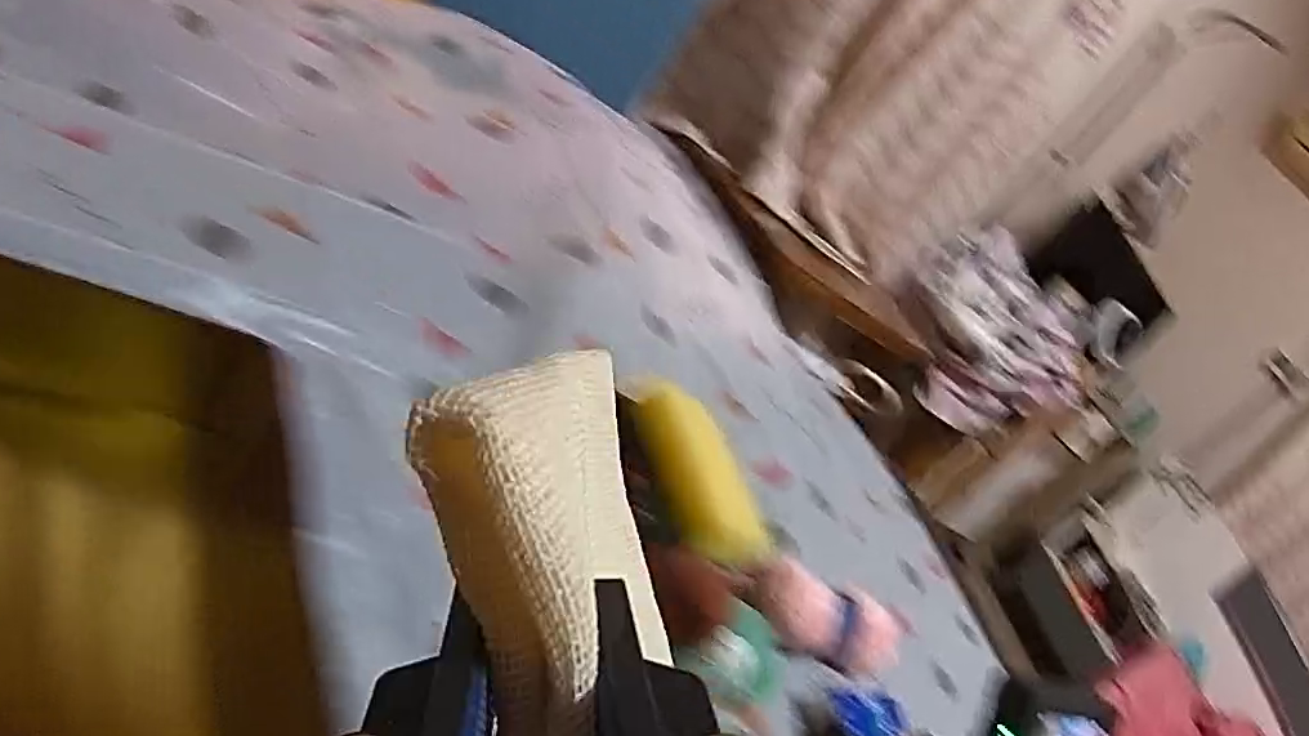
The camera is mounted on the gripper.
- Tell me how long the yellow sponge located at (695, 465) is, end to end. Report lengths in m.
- about 0.111 m
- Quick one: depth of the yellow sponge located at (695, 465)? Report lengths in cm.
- about 41.3 cm
